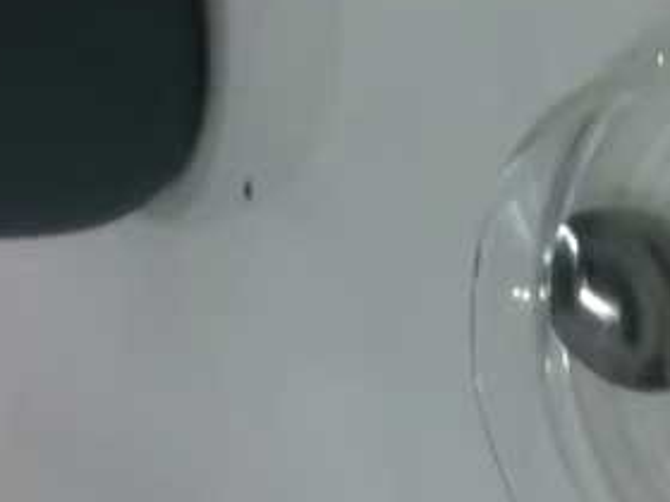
In terms of depth, which comes first from the camera: the cup lid at 522,455 or pixel 101,450?
=> The cup lid at 522,455 is closer.
What's the depth of pixel 228,467 in this frame?
=> It's 34.4cm away.
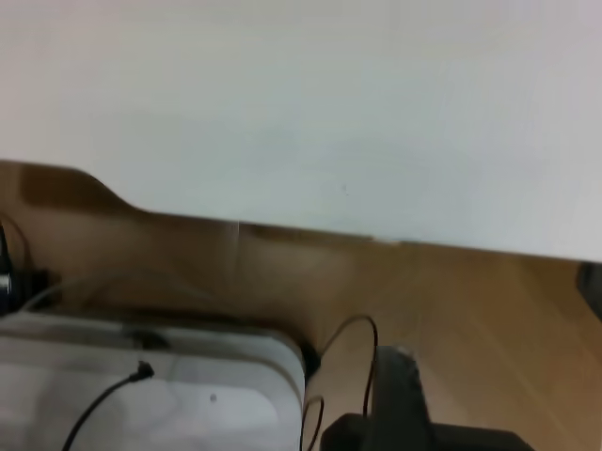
What's the depth of pixel 41,160 in this frame?
=> It's 41.8cm away.
